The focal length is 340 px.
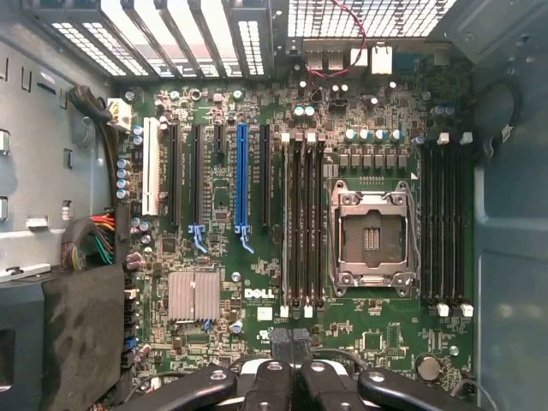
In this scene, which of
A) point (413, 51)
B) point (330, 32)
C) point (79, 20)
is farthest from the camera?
point (413, 51)

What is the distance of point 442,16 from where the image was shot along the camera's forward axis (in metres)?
0.24

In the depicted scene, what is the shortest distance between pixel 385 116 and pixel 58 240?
11.29 inches

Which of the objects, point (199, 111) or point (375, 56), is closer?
point (375, 56)

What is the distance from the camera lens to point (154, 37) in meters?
0.24

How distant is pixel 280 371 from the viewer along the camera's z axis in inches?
3.73

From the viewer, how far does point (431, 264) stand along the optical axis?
0.987 ft

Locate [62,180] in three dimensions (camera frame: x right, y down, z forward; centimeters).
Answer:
(-15.6, -2.2, 24.6)

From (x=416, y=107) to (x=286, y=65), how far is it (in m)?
0.12

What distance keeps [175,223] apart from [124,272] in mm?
67

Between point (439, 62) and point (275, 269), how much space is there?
22.7cm

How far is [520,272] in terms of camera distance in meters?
0.24

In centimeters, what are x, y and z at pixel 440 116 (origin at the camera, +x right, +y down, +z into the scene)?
(15.3, -8.5, 30.6)

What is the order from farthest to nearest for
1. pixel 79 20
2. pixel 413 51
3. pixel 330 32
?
pixel 413 51 > pixel 330 32 > pixel 79 20

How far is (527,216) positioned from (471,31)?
138mm

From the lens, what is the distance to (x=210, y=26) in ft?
0.74

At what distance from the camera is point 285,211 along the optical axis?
0.30 metres

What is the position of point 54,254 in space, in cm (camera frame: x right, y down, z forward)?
(-15.4, 3.2, 23.6)

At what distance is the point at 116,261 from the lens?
28.6 cm

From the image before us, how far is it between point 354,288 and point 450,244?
0.10 metres

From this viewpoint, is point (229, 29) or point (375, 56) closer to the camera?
point (229, 29)

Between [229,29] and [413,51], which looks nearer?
[229,29]

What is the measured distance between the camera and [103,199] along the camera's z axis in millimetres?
301
